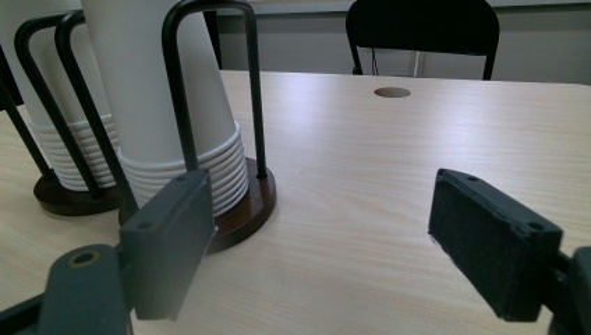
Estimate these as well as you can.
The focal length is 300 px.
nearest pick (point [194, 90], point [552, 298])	Point [552, 298]
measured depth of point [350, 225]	19.5 cm
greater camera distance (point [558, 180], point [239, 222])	Point [558, 180]
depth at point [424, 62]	140.5 cm
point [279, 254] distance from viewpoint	17.7 cm
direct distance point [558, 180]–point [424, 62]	134.8 cm
